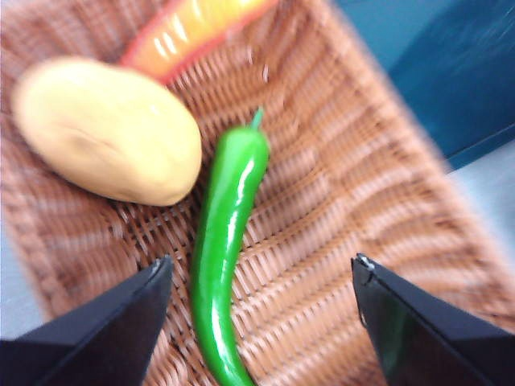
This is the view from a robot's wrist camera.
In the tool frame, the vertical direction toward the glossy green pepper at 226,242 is down.
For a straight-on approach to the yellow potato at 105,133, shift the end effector 77 mm to the left and 37 mm up.
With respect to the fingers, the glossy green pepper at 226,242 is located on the left.
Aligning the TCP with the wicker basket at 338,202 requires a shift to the right.
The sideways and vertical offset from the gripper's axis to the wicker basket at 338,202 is 51 mm to the right and 20 mm down.
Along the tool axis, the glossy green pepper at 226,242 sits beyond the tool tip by 70 mm.
